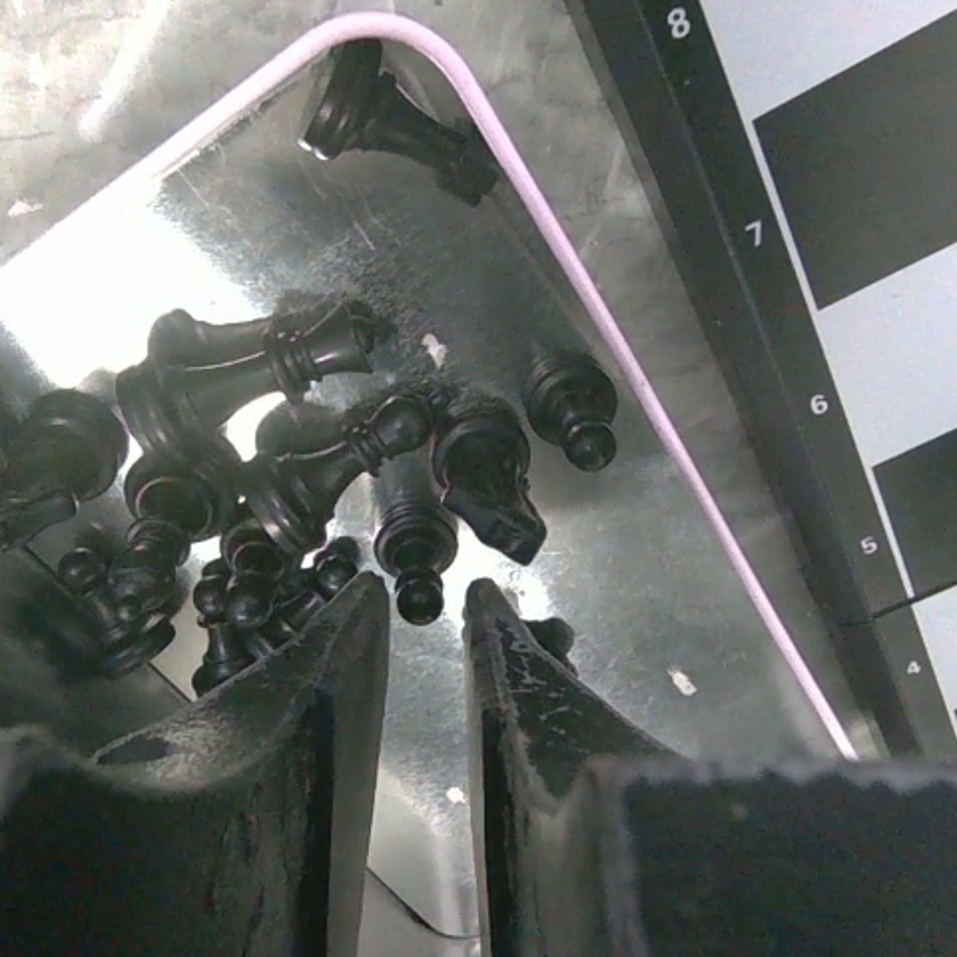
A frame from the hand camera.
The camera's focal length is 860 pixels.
[request] How far does the camera sit from the black pawn near [565, 393]?
[reply] 14.9 centimetres.
[request] Let me know whether the black pawn near [565, 393] exceeds 3 centimetres in width. (Y/N)
[reply] N
